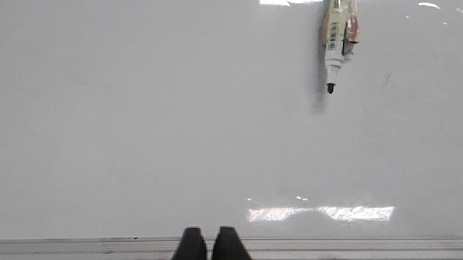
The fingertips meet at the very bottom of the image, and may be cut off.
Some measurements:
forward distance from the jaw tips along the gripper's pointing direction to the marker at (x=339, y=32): 24.8 centimetres.
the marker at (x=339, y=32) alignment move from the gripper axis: Right: 10.6 centimetres, up: 3.0 centimetres.
